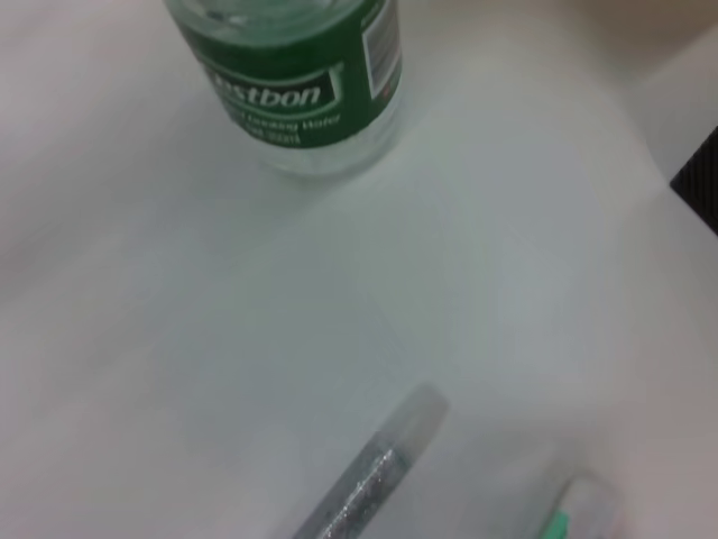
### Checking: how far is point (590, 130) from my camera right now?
roughly 9.1 inches

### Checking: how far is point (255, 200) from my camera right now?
roughly 9.3 inches

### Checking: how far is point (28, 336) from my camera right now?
roughly 9.0 inches

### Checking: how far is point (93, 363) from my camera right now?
roughly 8.8 inches

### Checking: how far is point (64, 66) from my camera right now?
roughly 10.1 inches

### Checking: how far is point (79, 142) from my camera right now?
roughly 9.7 inches

